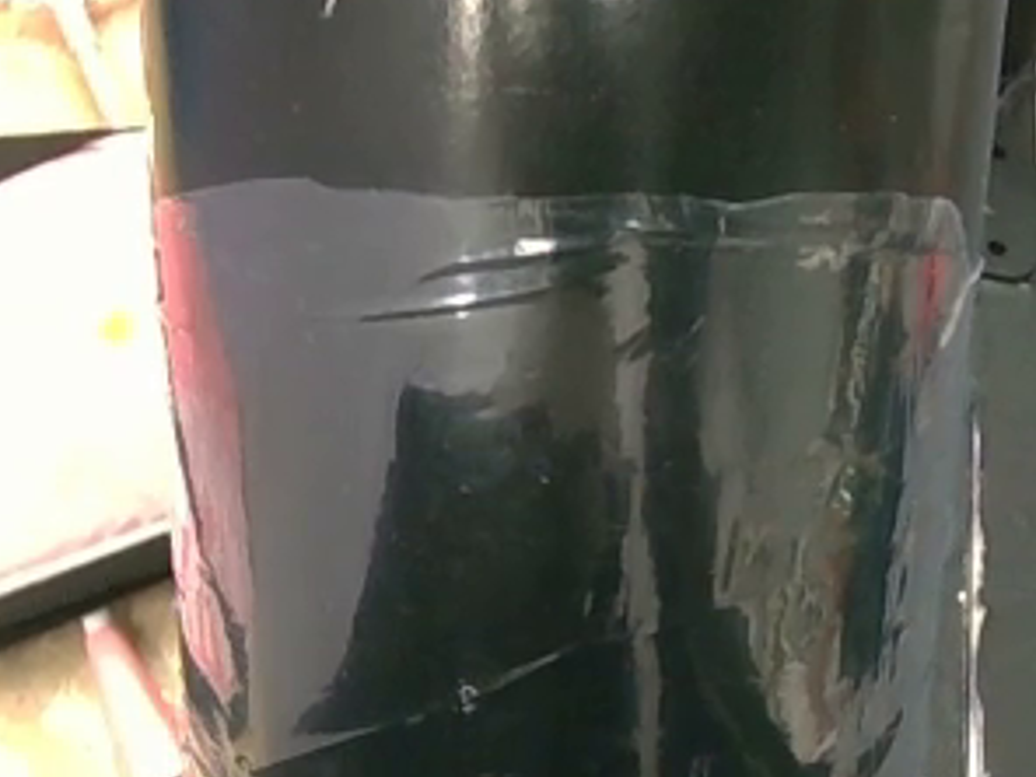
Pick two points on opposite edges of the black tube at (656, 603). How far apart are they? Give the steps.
True size ≈ 5.7 cm
Edges: (183, 603), (936, 603)
Apparent size = 936 - 183 = 753 px
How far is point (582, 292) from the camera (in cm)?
8.3
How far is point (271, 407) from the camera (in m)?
0.090
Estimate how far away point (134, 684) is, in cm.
34.2
